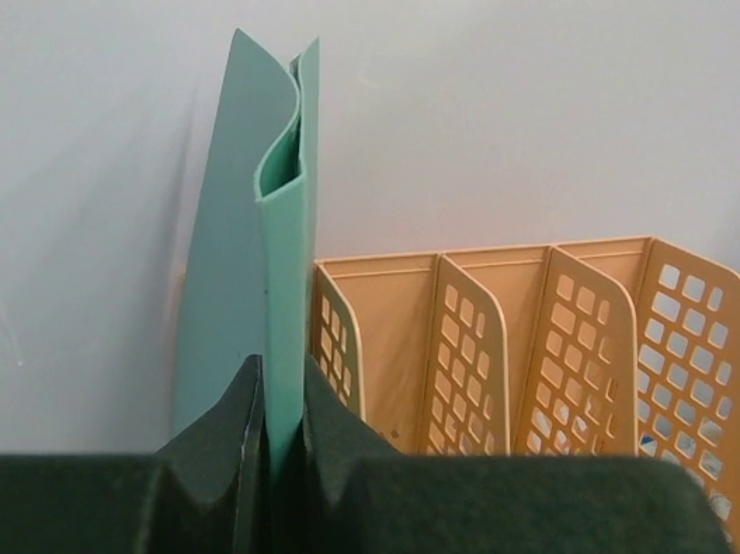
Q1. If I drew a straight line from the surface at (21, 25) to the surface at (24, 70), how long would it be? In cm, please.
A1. 1.9 cm.

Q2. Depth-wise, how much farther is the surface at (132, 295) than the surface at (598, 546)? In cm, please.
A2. 29.7 cm.

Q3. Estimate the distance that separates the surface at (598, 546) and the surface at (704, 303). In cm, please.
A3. 42.4 cm.

